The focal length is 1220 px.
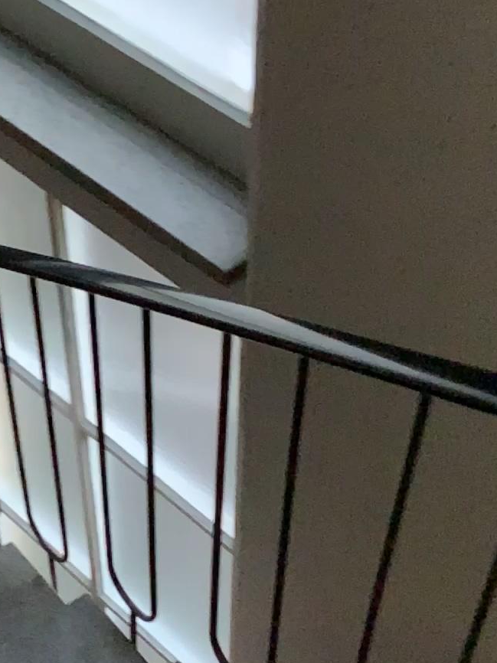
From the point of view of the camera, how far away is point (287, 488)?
1.84 meters

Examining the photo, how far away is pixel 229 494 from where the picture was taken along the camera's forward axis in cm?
254

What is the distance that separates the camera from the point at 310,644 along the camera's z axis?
240 centimetres

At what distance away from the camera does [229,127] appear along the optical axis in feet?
7.10

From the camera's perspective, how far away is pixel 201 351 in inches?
89.8

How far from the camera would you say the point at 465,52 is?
4.60 ft

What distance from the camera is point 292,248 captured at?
5.93 feet

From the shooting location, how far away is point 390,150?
1.57 metres

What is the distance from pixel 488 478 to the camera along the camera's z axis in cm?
180
